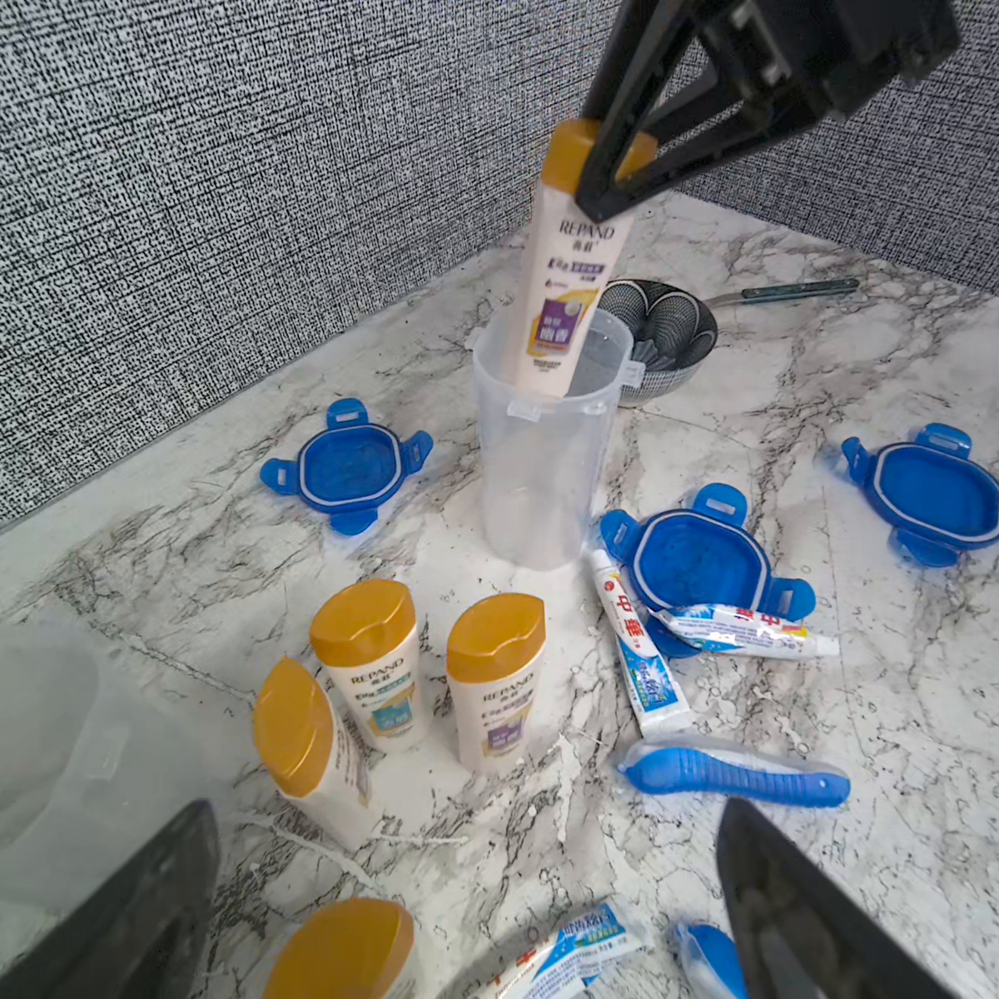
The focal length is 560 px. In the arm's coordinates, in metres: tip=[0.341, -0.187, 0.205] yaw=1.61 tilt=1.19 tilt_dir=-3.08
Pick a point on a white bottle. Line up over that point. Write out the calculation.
White bottle: pixel (565, 294)
Spot straight below the gripper: (475, 949)
Gap right in the picture ≈ 0.048 m
Gap up in the picture ≈ 0.195 m
Picture right, in the arm's axes = (cos(yaw), sin(yaw)) = (cos(1.61), sin(1.61)) = (-0.039, 0.999)
Picture up, in the arm's axes = (-sin(yaw), cos(yaw)) = (-0.999, -0.039)
Move = gap right * picture right + gap up * picture up = 0.048 * (-0.039, 0.999) + 0.195 * (-0.999, -0.039) = (-0.197, 0.040) m
Target = tip + move = (0.341, -0.187) + (-0.197, 0.040) = (0.144, -0.147) m
Distance to move = sqrt((-0.197)^2 + 0.040^2) = 0.201 m
Lined up before moving (within 0.02 m)? 0.201 >= 0.02, so no
